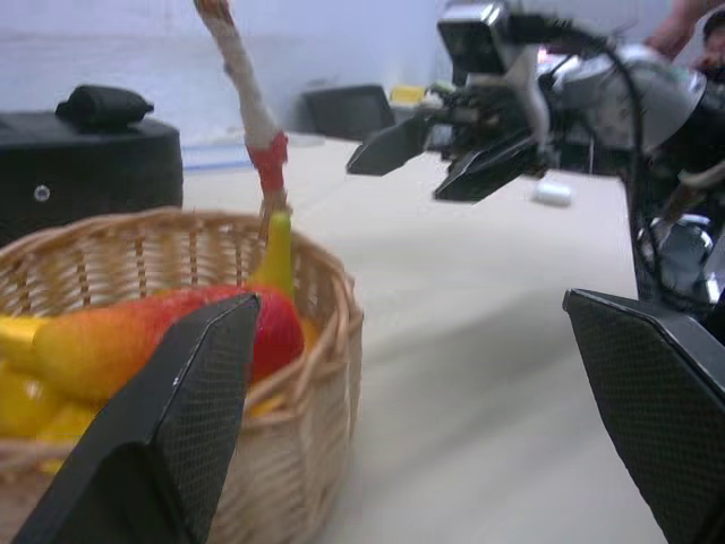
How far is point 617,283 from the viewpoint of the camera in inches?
17.32

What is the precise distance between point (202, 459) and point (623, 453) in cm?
7.3

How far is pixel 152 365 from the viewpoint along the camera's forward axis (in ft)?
0.223

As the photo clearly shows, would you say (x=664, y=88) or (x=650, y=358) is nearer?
(x=650, y=358)

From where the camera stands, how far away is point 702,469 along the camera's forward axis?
0.062 metres

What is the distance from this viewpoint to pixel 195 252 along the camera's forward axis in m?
0.311

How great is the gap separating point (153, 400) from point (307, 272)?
20.8 cm

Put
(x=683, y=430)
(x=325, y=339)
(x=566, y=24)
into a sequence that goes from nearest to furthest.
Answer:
1. (x=683, y=430)
2. (x=325, y=339)
3. (x=566, y=24)

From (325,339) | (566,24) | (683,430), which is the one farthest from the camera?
(566,24)

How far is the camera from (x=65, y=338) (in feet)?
0.677

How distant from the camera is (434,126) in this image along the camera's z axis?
307mm

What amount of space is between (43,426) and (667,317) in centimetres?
24.2

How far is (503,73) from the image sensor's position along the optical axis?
0.273 metres

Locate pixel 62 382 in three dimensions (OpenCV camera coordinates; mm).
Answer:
(-139, 50, 206)

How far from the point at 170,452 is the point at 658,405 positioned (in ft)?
0.241

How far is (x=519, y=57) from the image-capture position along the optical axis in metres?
0.268

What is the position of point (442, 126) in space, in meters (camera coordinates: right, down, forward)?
(0.055, -0.101, 0.306)

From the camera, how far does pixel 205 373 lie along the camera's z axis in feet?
0.234

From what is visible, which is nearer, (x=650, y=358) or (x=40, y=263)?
(x=650, y=358)

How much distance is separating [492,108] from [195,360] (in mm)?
279

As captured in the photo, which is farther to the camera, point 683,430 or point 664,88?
point 664,88

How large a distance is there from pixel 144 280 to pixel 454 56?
9.92 inches

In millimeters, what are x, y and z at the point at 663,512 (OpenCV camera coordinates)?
(47, 37, 69)
